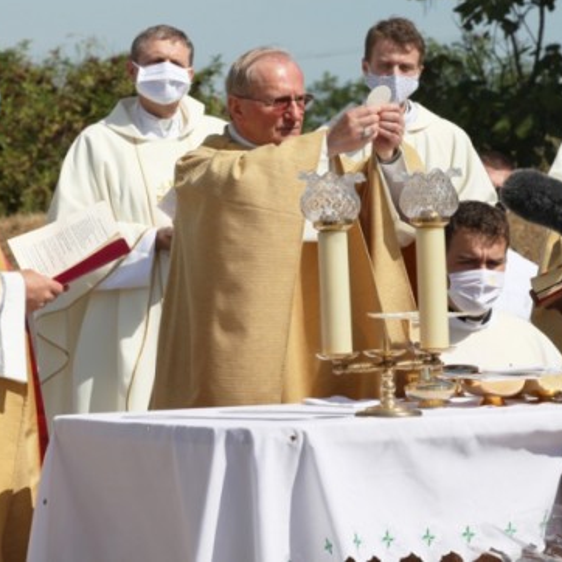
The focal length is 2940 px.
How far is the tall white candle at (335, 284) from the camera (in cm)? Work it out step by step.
Opposite edges: (332, 228), (337, 357)
Real span ≈ 32.3 cm
Span in the image = √((337 - 332)² + (357 - 228)²) = 129 px
Distance from the camera = focal length × real span / span in the image = 2940 × 32.3 / 129 = 736.1 cm
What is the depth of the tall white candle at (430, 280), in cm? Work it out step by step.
Opposite edges: (429, 223), (434, 352)
Real span ≈ 32.4 cm
Span in the image = √((434 - 429)² + (352 - 223)²) = 129 px
Distance from the camera = focal length × real span / span in the image = 2940 × 32.4 / 129 = 738.4 cm
